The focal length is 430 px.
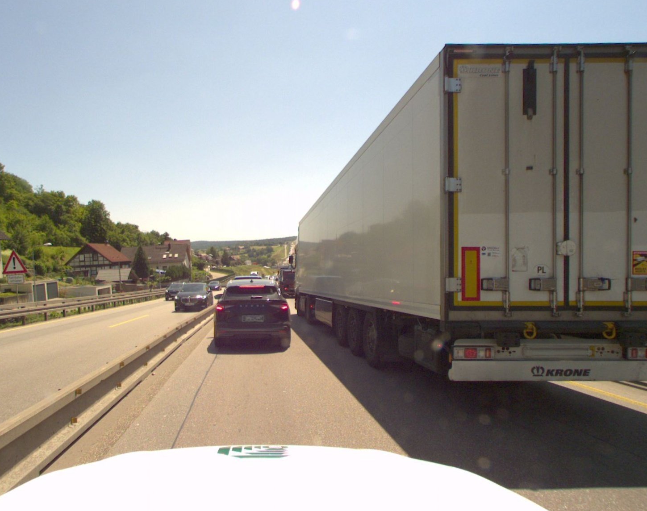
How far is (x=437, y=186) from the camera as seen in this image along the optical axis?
5.09 metres

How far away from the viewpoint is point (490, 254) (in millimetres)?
4553

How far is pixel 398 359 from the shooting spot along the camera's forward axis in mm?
6969

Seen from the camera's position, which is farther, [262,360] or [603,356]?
[262,360]

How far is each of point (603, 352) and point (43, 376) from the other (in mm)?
7852

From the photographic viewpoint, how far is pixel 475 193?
469 cm

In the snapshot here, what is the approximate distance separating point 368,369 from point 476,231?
3.72m

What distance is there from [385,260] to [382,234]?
46cm

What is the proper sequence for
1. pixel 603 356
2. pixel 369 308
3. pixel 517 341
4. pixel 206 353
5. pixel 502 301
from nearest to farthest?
pixel 502 301, pixel 603 356, pixel 517 341, pixel 369 308, pixel 206 353

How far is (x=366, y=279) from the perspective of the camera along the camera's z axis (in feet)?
25.8

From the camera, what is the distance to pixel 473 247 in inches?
180

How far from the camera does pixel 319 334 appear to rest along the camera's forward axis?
12.4 m

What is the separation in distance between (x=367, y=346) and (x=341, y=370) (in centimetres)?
122

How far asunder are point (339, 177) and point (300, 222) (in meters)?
7.75

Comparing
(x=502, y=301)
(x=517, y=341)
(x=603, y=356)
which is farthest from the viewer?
(x=517, y=341)

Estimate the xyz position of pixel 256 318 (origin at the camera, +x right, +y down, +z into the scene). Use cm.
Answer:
(-149, 136, 930)

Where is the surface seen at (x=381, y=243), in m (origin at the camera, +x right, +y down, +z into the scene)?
(0.86, -0.18, 7.02)

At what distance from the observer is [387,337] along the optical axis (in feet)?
23.1

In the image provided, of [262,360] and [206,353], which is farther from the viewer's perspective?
[206,353]

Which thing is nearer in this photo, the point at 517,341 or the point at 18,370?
the point at 517,341

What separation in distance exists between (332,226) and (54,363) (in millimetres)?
6987

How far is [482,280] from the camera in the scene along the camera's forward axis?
4.54 m

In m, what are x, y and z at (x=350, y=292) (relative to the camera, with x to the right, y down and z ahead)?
(0.51, 0.74, 9.02)
